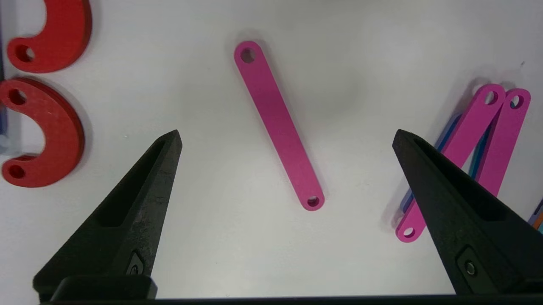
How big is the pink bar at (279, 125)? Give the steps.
True span ≈ 13.0 cm
Opposite edges: (242, 42), (317, 209)
Apparent span = √((317 - 242)² + (209 - 42)²) = 183 px
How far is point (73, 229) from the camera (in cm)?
20.3
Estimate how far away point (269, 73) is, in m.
0.17
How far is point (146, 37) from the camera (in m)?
0.17
